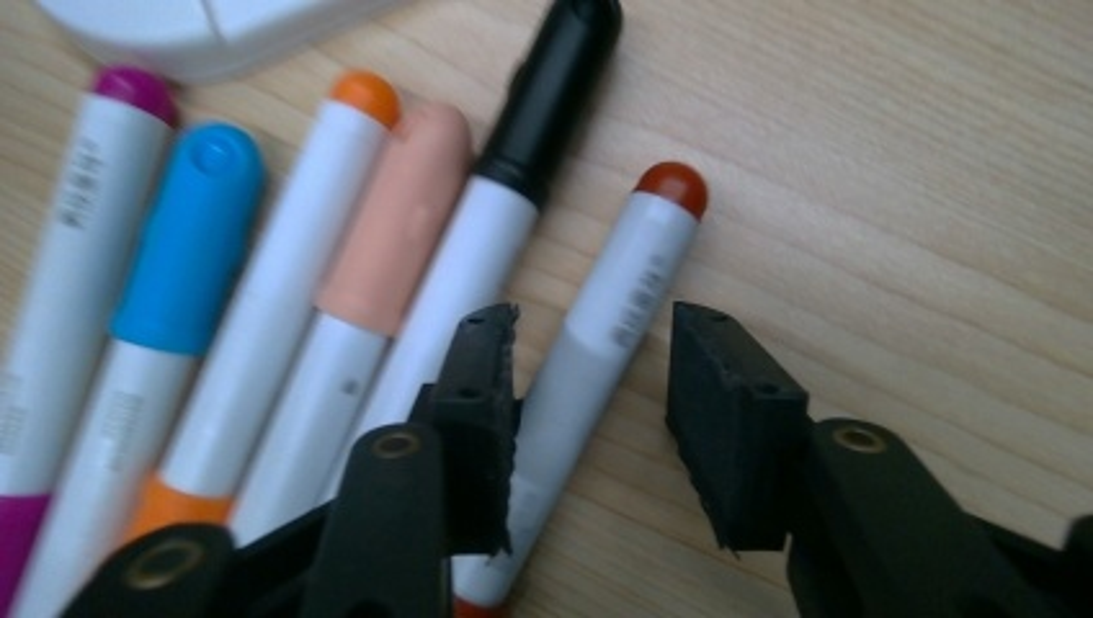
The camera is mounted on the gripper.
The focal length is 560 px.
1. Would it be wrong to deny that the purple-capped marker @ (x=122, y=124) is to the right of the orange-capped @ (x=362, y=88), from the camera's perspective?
No.
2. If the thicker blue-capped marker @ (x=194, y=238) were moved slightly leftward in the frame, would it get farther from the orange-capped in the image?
Yes.
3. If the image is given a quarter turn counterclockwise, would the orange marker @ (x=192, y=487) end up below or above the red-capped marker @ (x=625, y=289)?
Below.
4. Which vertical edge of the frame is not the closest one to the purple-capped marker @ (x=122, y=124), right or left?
Right.
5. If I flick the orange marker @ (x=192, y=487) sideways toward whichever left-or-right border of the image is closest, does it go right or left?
Left.
